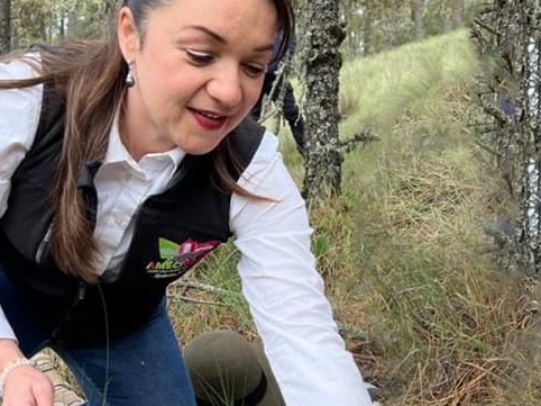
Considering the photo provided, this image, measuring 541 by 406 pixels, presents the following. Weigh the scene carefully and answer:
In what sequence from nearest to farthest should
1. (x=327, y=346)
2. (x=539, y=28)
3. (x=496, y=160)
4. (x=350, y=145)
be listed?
(x=327, y=346), (x=539, y=28), (x=496, y=160), (x=350, y=145)

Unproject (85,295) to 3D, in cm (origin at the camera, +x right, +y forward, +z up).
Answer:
(-44, 192, -22)

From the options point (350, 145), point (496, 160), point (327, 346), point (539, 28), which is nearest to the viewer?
point (327, 346)

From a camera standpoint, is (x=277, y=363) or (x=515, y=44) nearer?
(x=277, y=363)

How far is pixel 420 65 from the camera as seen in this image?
8.25m

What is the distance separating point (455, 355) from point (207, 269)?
1.20 metres

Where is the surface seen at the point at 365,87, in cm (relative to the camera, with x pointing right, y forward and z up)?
(93, 846, 114)

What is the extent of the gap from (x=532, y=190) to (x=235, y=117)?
1280 millimetres

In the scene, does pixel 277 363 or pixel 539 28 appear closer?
pixel 277 363

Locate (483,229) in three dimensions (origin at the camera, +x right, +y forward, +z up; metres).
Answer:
(0.76, 3.04, -0.10)

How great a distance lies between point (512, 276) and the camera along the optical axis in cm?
268

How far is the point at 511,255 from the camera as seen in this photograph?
274cm

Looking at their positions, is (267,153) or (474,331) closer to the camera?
(267,153)

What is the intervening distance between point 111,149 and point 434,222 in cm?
227

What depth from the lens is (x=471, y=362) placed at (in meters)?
2.46

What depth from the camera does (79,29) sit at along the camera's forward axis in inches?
463

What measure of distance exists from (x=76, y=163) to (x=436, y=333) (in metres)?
1.42

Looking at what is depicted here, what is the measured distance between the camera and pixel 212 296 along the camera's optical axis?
10.5ft

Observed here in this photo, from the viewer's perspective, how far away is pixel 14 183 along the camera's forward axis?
174cm

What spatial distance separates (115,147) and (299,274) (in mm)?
468

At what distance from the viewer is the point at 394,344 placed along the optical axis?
265cm

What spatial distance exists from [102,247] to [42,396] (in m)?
0.40

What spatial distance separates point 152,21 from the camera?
1.57m
